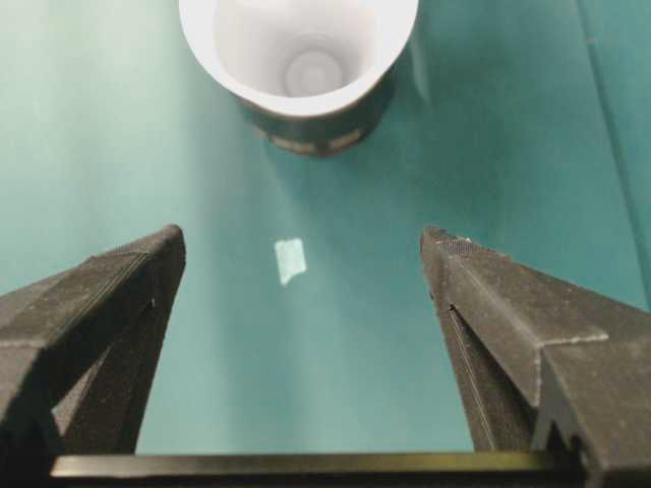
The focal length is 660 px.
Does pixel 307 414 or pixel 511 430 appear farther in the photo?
pixel 307 414

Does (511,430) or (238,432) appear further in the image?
(238,432)

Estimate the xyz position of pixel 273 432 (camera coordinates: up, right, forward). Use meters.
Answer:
(-0.078, -0.021, 0.288)

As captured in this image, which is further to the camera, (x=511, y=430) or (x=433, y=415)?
(x=433, y=415)

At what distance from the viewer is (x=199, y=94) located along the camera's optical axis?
1.005 ft

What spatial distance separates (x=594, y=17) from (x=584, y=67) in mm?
24

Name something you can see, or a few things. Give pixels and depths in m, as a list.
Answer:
- cup [300,52]: 0.290 m

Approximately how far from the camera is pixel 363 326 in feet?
0.960

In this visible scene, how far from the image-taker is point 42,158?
0.305 meters

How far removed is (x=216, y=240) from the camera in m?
0.298

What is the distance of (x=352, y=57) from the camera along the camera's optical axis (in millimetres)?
281

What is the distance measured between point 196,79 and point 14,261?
0.118 m

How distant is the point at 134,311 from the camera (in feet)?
0.386

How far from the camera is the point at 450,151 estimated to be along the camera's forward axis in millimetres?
301

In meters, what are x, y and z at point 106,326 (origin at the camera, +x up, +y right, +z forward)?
(-0.011, -0.034, 0.103)

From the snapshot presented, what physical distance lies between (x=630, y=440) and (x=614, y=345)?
19mm

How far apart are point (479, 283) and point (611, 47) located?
24.4cm

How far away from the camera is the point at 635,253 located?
295 mm
